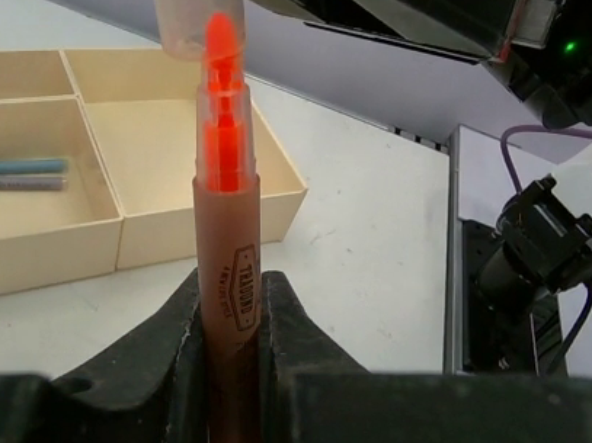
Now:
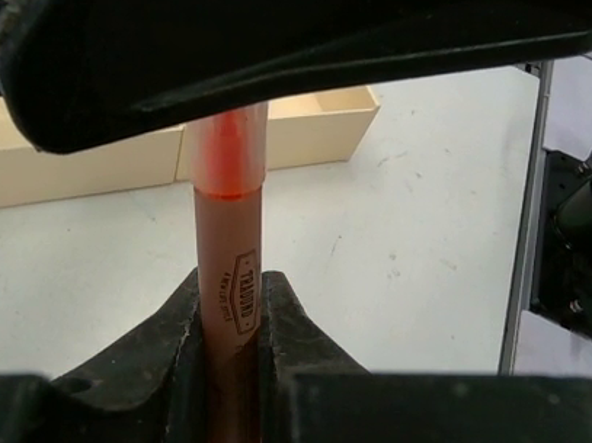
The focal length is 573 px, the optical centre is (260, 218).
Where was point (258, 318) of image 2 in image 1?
on the gripper
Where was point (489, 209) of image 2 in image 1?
[416, 278]
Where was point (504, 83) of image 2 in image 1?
[418, 161]
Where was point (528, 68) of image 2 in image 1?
[438, 146]
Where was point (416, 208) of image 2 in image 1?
[349, 281]
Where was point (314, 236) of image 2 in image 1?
hidden
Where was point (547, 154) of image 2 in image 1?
[463, 224]
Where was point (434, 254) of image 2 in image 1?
[369, 324]
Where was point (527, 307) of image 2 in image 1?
[460, 367]
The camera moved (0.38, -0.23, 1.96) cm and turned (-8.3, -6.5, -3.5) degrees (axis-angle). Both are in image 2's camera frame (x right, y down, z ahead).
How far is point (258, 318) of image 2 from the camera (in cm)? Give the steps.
Match in image 1: it moves with the camera, so can't triangulate
Depth ≈ 10.5 cm
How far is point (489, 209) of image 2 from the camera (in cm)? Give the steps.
Match in image 1: (416, 278)
Lens distortion: small
Corrected for the turn = (416, 278) rotated by (8.3, 6.5, 3.5) degrees = (486, 207)
Shift in x = 486 - 489 = -3 px, too small to triangulate
Depth ≈ 54.0 cm
